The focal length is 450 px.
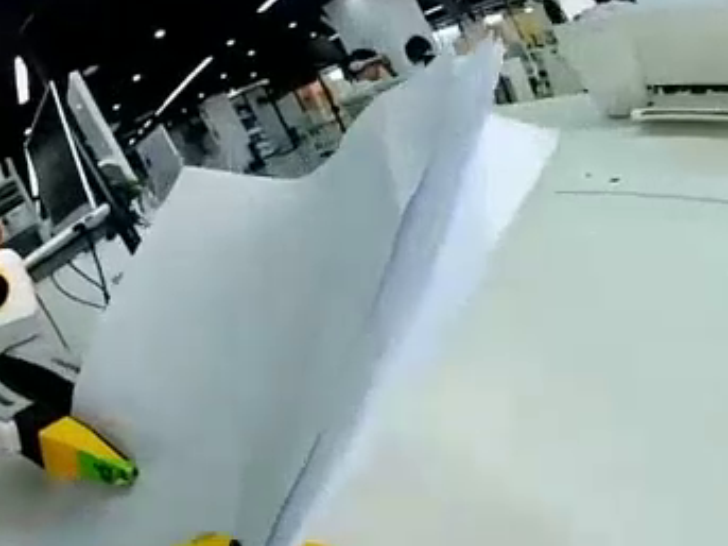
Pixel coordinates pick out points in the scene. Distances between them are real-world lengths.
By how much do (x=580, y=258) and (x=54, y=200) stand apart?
90.8 centimetres

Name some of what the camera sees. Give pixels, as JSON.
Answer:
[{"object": "white printer", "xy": [705, 56]}]

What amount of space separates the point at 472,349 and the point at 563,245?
0.121 metres

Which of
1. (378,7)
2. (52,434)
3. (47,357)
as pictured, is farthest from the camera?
(378,7)

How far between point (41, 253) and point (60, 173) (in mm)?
190

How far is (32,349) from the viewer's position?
0.720ft

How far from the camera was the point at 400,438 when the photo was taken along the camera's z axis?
0.583 ft

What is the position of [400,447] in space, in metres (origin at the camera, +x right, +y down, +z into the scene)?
(0.017, 0.069, 0.173)

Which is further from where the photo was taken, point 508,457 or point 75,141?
point 75,141

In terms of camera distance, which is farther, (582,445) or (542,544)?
(582,445)

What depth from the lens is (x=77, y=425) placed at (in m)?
0.172

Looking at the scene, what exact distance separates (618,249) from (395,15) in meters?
6.696

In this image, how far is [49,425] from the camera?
166 millimetres

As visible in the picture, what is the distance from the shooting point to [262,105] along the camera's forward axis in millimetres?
5221

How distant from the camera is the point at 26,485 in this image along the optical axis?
21.9 cm

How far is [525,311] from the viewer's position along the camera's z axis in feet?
0.763

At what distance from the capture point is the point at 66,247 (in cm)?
59.1

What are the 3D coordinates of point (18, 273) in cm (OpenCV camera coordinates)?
(-20.3, -0.6, 20.8)
